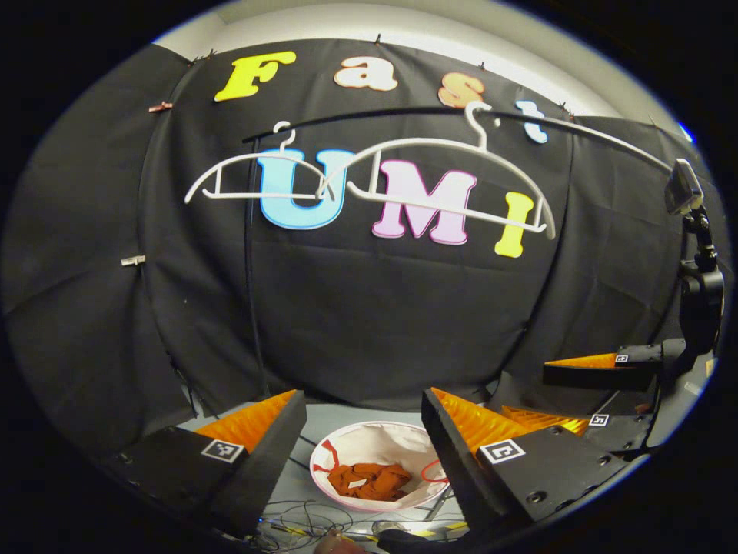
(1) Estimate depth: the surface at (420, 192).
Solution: 29.6 inches
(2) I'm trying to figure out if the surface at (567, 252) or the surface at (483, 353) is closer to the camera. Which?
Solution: The surface at (567, 252)
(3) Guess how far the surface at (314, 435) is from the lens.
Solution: 35.8 inches
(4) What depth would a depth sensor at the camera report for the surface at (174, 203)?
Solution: 26.1 inches
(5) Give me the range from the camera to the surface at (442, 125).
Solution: 27.1 inches
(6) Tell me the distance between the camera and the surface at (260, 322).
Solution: 35.2 inches
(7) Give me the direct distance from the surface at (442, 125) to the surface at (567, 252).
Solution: 30.4 inches
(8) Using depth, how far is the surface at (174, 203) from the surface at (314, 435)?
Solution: 50.3 inches
